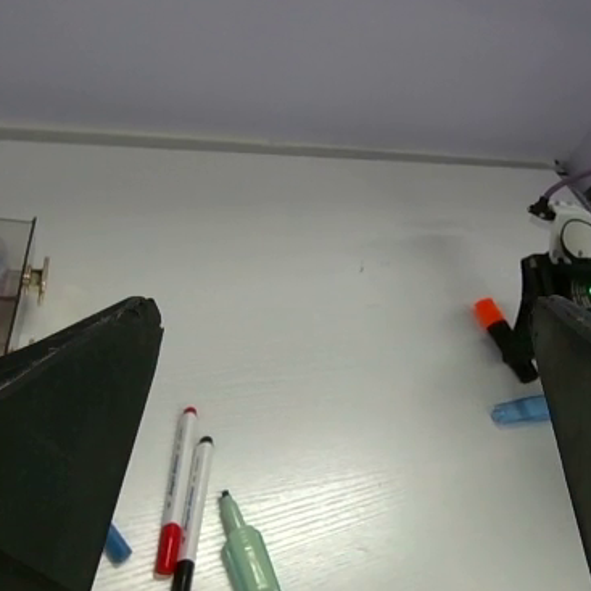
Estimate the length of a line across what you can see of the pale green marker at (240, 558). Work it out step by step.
Real size: about 2.9 cm
Opposite edges: (225, 564), (266, 549)
Size in pixels = sqrt((266 - 225)^2 + (564 - 549)^2) = 44 px
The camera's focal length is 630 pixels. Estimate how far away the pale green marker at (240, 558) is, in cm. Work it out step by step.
Depth = focal length * real size / size in pixels = 630 * 2.9 / 44 = 41.5 cm
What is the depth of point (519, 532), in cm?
54.0
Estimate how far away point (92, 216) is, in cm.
60.7
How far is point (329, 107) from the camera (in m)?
0.824
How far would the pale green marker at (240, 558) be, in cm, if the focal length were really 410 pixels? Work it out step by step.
Depth = focal length * real size / size in pixels = 410 * 2.9 / 44 = 27.0 cm
